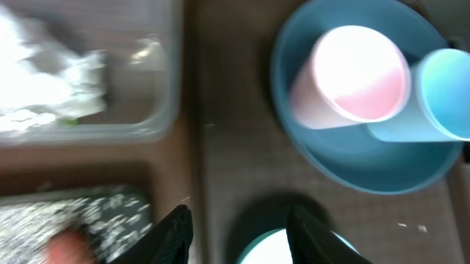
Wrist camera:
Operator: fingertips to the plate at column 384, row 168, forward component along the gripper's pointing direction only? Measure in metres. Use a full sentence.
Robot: The approach depth from the fingertips to the plate at column 384, row 168 is about 0.134 m.
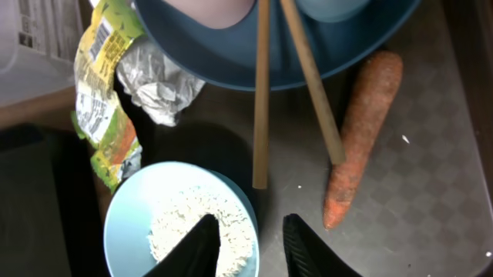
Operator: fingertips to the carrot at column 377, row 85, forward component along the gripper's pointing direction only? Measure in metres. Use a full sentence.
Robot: The approach depth from the fingertips to the carrot at column 377, row 85 is about 0.084 m.
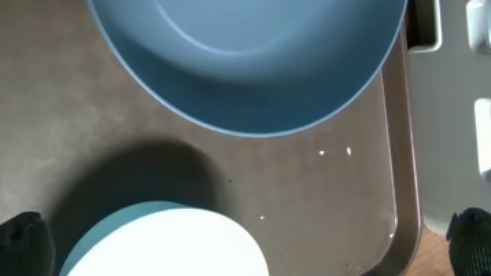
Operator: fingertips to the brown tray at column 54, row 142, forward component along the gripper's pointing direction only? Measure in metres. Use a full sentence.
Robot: The approach depth from the fingertips to the brown tray at column 54, row 142 is about 0.124 m.
